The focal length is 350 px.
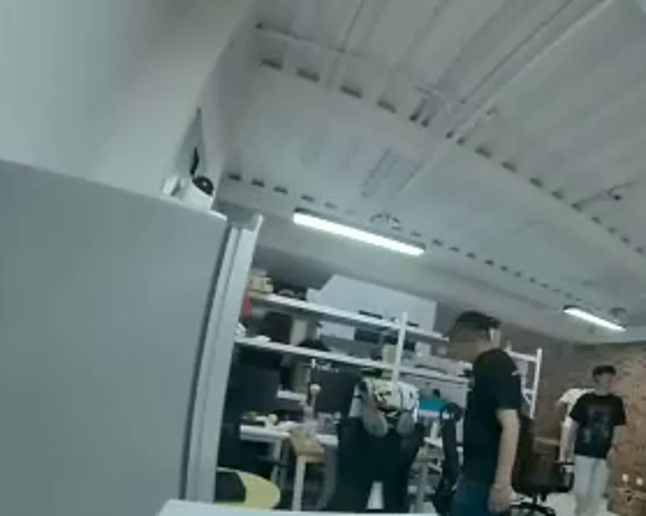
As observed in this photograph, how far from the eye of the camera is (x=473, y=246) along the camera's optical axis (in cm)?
374.9

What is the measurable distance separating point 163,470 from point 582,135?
255.5 cm

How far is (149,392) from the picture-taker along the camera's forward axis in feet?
1.89

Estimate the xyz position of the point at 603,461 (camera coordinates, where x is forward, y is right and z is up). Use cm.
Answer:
(214.0, 253.5, -176.8)

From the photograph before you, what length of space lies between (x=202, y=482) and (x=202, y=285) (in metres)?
0.35

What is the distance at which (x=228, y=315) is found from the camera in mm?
648

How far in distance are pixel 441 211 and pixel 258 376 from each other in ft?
7.28

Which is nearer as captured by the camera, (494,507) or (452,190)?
(494,507)

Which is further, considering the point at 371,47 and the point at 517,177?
the point at 517,177

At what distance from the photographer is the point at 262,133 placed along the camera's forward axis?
2.89 m

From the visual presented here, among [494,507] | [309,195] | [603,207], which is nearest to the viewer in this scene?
[494,507]

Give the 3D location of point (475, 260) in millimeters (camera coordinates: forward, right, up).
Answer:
(4013, 1814, 35)

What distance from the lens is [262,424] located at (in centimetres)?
267.3

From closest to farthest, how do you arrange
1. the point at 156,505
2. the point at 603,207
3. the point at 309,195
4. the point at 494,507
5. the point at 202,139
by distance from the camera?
the point at 156,505 < the point at 494,507 < the point at 202,139 < the point at 603,207 < the point at 309,195

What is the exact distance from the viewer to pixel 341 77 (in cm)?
215.4

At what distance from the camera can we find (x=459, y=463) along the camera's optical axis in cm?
207.5

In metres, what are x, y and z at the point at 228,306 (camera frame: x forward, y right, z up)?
(0.652, -0.174, -0.083)

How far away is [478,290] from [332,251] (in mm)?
1985

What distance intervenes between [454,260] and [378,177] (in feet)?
5.17

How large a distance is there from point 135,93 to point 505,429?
2.01 m

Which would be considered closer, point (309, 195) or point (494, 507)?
point (494, 507)

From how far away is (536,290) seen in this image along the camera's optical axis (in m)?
4.09

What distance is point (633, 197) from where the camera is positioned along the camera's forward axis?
6.806ft
